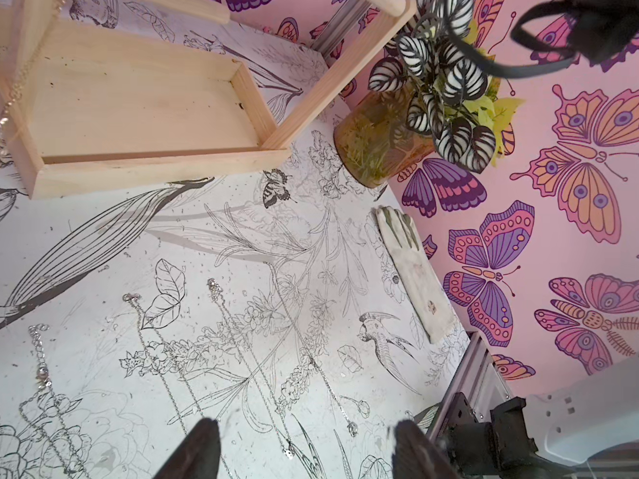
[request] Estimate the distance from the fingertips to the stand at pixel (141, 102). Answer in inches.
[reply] 15.4
